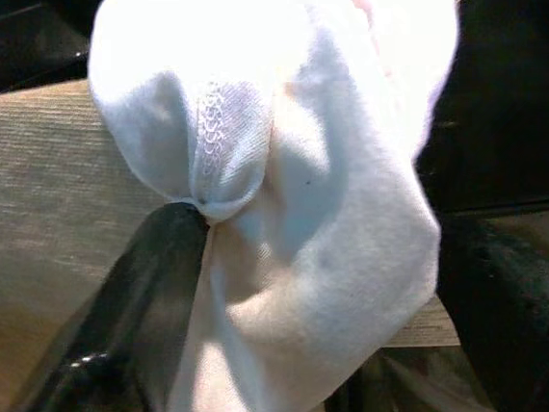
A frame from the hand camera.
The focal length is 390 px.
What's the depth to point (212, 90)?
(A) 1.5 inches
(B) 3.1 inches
B
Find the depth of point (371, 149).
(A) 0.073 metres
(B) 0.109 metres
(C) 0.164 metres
A
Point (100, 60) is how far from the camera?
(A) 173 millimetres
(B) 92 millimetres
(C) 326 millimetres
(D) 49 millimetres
B
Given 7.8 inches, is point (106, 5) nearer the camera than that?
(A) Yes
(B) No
A
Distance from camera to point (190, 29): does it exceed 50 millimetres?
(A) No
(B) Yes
B
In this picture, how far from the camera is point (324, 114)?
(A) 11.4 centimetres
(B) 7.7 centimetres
B
